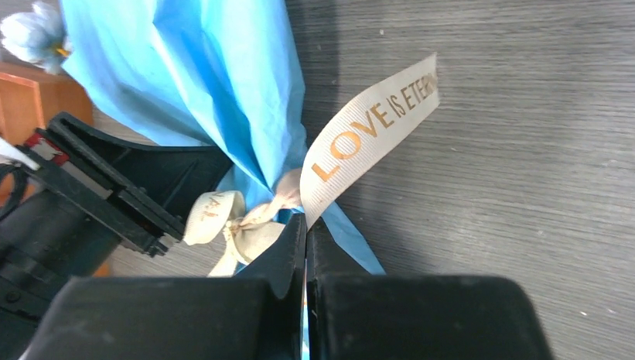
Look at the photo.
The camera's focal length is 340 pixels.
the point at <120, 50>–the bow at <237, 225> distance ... 152 millimetres
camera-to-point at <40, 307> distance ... 168 millimetres
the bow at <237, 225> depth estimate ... 219 millimetres
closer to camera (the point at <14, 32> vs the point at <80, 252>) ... the point at <80, 252>
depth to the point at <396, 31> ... 197 millimetres
